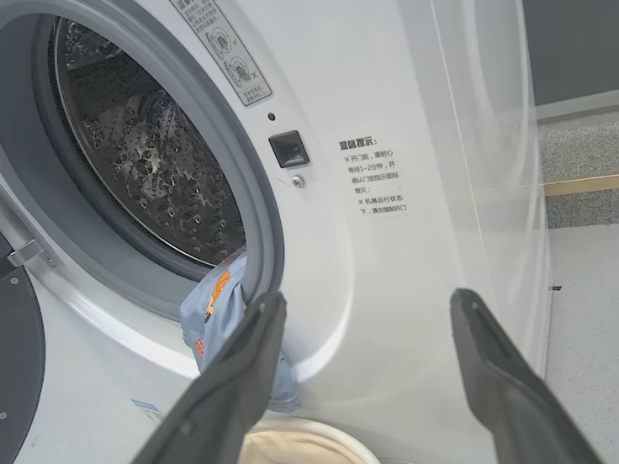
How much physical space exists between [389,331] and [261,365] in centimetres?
22.9

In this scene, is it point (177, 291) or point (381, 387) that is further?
point (177, 291)

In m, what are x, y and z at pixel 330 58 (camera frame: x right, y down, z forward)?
(0.010, -0.085, 0.206)

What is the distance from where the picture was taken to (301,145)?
0.265 meters

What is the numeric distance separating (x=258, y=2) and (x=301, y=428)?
38.3 centimetres

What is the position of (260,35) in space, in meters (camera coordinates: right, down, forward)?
(-0.025, -0.100, 0.218)

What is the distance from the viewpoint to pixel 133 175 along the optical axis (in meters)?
0.570

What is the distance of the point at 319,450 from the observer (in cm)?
42.0

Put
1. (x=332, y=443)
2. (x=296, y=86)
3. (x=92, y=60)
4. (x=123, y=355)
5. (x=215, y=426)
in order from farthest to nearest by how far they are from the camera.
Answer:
(x=123, y=355), (x=92, y=60), (x=332, y=443), (x=296, y=86), (x=215, y=426)

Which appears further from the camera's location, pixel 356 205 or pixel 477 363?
pixel 356 205

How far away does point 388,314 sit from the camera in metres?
0.289

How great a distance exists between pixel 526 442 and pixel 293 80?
201 mm

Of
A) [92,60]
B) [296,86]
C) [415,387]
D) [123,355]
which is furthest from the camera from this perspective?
[123,355]

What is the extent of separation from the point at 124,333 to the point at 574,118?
1022 mm

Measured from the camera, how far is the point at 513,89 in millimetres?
401

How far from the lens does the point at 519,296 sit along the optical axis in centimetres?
38.9

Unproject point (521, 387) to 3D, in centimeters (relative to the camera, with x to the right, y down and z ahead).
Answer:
(3.7, 2.8, 6.8)

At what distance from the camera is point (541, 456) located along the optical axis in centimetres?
5.9

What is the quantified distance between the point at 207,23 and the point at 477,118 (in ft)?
0.593

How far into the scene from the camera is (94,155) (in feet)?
1.739

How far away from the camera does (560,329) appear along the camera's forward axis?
2.030 feet

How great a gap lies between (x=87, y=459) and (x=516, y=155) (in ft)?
3.075
